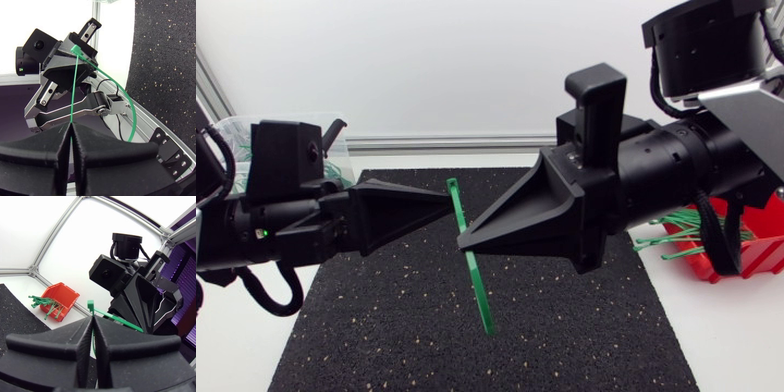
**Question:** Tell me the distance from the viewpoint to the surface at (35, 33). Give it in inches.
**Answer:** 6

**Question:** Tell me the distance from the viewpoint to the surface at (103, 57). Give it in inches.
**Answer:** 26

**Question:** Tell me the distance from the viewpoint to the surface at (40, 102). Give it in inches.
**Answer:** 7

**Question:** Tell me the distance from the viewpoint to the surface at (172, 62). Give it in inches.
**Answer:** 11

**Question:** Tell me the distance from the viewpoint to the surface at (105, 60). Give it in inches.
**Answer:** 26

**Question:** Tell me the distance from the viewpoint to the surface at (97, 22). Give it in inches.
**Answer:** 7

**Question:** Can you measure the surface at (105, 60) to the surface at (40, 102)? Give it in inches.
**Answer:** 22

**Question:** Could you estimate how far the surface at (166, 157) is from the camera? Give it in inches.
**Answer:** 9

